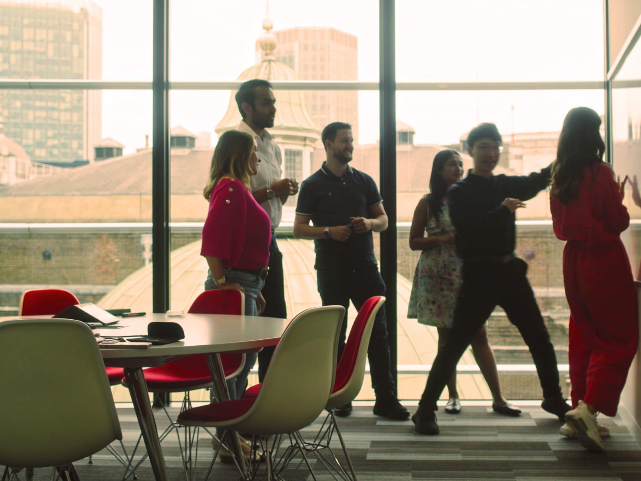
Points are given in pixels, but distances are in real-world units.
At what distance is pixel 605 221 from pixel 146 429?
7.77ft

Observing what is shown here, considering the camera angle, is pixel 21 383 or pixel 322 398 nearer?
pixel 21 383

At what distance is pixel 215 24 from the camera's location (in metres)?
4.91

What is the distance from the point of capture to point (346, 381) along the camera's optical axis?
2.64 metres

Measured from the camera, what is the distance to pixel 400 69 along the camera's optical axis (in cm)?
474

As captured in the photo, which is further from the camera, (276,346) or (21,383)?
(276,346)

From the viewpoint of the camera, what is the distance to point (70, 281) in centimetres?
489

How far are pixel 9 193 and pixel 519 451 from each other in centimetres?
393

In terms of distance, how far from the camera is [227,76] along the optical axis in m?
4.87

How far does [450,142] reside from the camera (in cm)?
475

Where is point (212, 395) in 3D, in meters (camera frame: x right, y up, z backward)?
(-0.61, -0.88, -3.76)

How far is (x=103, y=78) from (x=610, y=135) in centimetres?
366

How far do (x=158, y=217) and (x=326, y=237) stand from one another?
4.37 ft

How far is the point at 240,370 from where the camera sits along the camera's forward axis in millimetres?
3241

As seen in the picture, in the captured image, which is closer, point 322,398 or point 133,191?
point 322,398

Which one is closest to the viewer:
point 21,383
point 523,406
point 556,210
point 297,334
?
point 21,383

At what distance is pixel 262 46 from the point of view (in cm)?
492

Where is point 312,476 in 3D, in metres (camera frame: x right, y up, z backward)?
(-0.03, -1.05, -2.94)

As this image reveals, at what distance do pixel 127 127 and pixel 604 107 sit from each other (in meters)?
3.47

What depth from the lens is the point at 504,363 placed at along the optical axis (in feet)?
15.3

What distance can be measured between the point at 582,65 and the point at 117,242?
3615 millimetres

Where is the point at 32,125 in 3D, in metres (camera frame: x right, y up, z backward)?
(-2.12, 0.85, -4.93)

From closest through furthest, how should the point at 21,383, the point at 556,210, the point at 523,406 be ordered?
the point at 21,383, the point at 556,210, the point at 523,406
